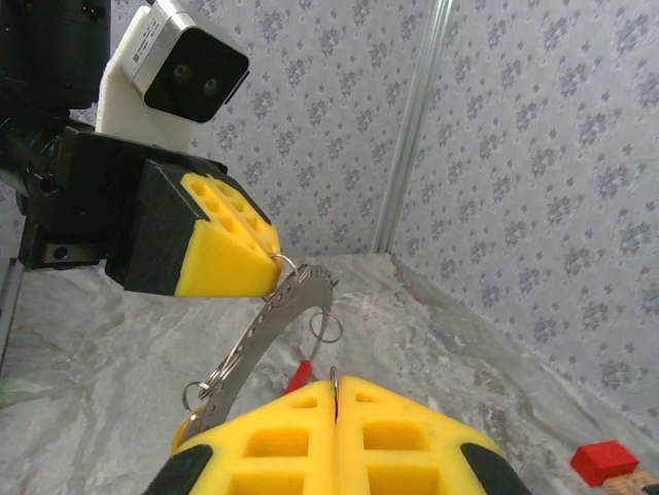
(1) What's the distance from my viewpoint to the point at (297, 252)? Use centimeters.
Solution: 90.9
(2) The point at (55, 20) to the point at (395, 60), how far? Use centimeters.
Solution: 74.8
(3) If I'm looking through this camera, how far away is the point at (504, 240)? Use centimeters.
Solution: 74.2
